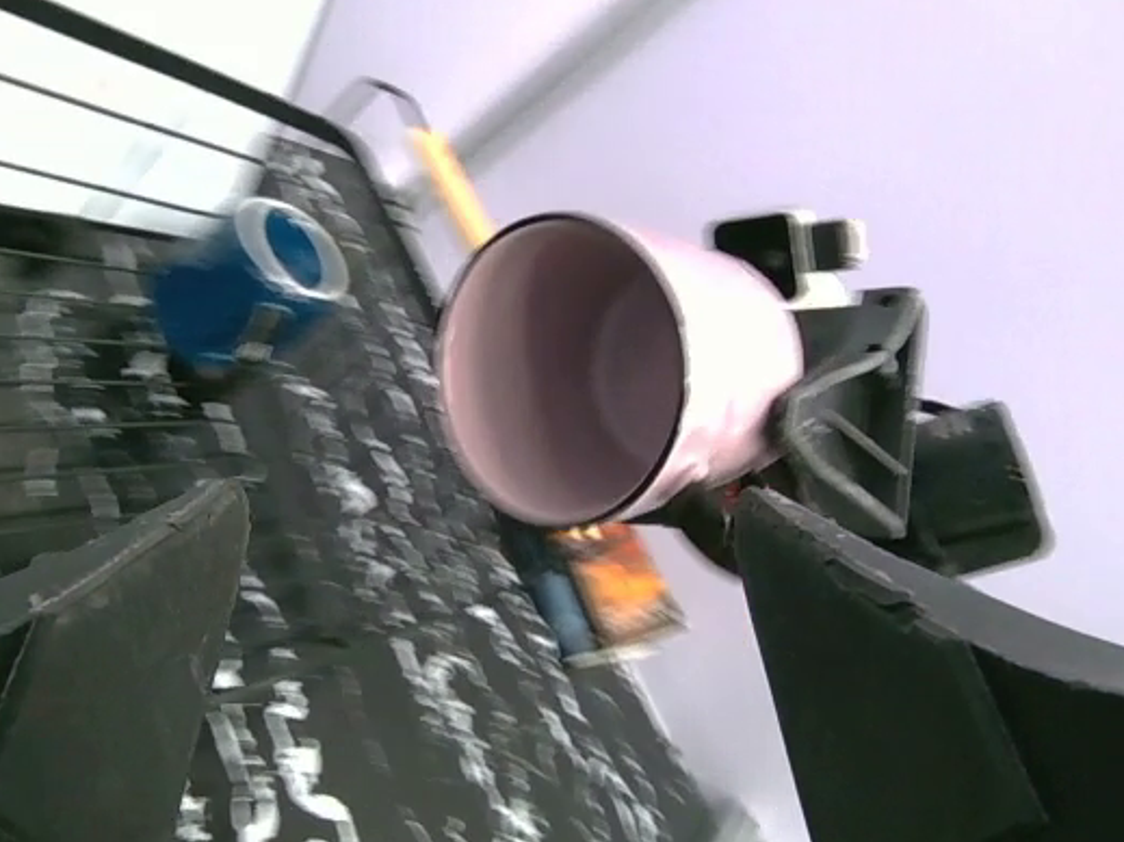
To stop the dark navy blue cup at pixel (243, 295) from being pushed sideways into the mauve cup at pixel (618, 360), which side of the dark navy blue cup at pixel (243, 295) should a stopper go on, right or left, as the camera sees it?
Right.

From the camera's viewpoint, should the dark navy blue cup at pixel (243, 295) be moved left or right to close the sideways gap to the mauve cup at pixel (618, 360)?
Right.

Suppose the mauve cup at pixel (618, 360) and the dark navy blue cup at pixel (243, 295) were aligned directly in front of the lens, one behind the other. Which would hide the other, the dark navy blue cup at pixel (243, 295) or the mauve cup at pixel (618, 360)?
The mauve cup.

